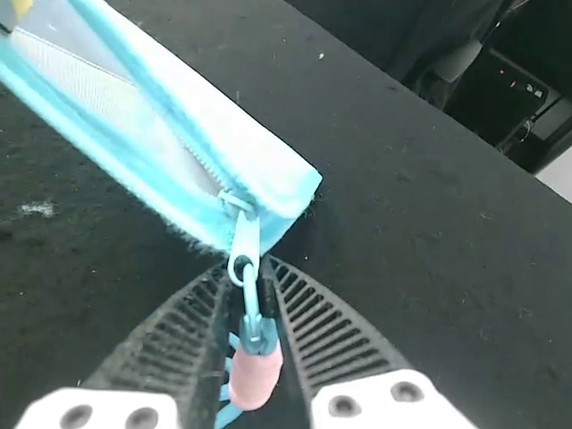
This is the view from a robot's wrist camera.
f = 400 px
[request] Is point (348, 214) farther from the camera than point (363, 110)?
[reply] no
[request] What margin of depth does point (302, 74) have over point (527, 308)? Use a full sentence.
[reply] The extra depth of point (302, 74) over point (527, 308) is 9.8cm.
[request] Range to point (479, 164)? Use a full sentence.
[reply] The distance between the lens and point (479, 164) is 39.6cm.
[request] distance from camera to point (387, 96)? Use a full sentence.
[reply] The image puts point (387, 96) at a depth of 42.3cm.
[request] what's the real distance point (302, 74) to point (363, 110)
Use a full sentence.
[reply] Measured point to point, point (302, 74) and point (363, 110) are 7.0cm apart.
